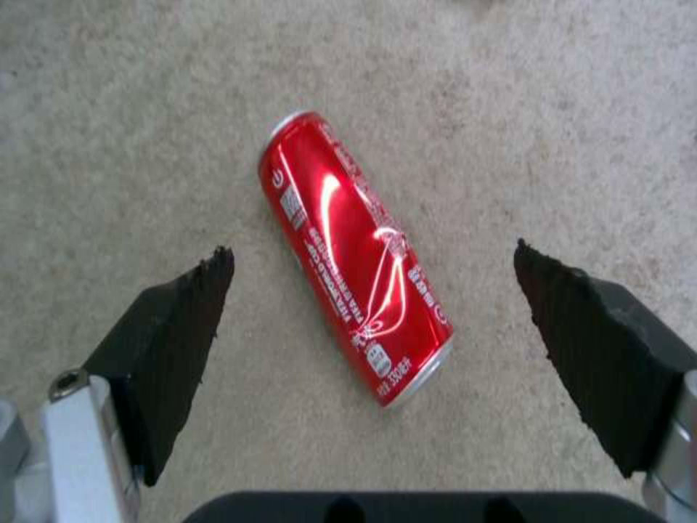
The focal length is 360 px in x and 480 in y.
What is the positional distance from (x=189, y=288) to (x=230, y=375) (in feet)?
0.476

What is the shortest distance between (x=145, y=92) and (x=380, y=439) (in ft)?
0.854

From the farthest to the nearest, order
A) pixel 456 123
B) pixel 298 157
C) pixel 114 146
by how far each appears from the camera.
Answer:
pixel 456 123 → pixel 114 146 → pixel 298 157

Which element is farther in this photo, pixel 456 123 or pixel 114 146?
pixel 456 123

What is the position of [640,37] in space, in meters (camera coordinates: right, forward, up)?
(0.299, 0.363, 0.173)

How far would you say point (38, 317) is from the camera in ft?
0.730

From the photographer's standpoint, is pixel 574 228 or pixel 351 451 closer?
pixel 351 451

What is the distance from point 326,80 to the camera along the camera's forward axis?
0.973 ft

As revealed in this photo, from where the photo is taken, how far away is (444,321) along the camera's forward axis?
0.673ft

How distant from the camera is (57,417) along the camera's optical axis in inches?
2.51

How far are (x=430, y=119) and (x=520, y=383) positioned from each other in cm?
17.3

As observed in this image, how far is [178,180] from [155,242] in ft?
0.126

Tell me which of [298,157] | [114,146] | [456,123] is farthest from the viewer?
[456,123]

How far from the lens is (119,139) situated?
25.9 cm

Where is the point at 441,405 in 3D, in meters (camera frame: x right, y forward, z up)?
(0.063, 0.243, -0.075)

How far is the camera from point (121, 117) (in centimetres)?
26.4

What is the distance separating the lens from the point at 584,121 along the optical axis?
324 mm

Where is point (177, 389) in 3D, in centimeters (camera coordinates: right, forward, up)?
(-4.3, 8.8, -2.4)

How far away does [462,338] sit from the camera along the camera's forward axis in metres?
0.257

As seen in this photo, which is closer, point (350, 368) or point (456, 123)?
point (350, 368)

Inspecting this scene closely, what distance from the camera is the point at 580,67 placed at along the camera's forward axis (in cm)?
34.1

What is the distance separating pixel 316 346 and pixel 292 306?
1.04 inches

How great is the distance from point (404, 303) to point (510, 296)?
0.114 metres
